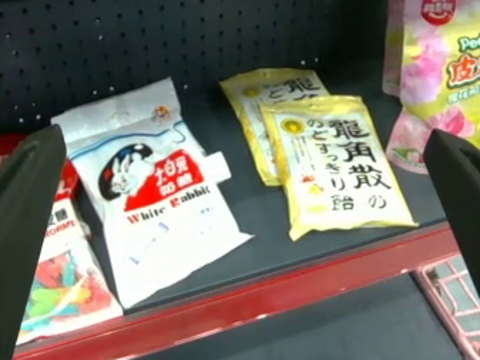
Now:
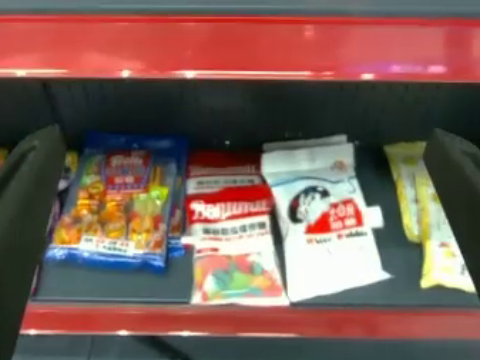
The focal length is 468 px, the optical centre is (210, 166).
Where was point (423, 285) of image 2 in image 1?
[294, 236]
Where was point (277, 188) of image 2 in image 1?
[80, 159]
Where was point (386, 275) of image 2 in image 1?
[245, 236]
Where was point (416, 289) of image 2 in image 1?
[288, 243]
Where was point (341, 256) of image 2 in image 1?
[181, 228]
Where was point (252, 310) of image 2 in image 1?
[69, 339]
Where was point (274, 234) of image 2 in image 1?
[86, 222]
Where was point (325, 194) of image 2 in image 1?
[147, 152]
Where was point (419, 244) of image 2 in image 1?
[280, 187]
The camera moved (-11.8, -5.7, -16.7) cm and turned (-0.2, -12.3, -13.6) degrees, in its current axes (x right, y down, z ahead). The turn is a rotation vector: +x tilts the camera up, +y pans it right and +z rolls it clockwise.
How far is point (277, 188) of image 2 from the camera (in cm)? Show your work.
In image 1: (80, 159)
Lens distortion: small
With the camera's turn undone = (80, 159) rotated by (0.2, 12.3, 13.6) degrees = (188, 140)
Shift in x = 188 - 277 = -89 px
Pixels from centre = 188 - 210 = -22 px
Depth = (focal length · move right - pixels from centre · move ahead) / shift = (468 · (-11.8) - (-22) · (-16.7)) / (-89) = (-5522.4 - 367.4) / (-89) = -5889.8 / (-89) = 66.2 cm
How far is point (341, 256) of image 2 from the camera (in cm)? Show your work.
In image 1: (181, 228)
Lens distortion: small
With the camera's turn undone = (181, 228) rotated by (0.2, 12.3, 13.6) degrees = (267, 230)
Shift in x = 267 - 341 = -74 px
Pixels from centre = 267 - 210 = 57 px
Depth = (focal length · move right - pixels from centre · move ahead) / shift = (468 · (-11.8) - 57 · (-16.7)) / (-74) = (-5522.4 - (-951.9)) / (-74) = -4570.5 / (-74) = 61.8 cm
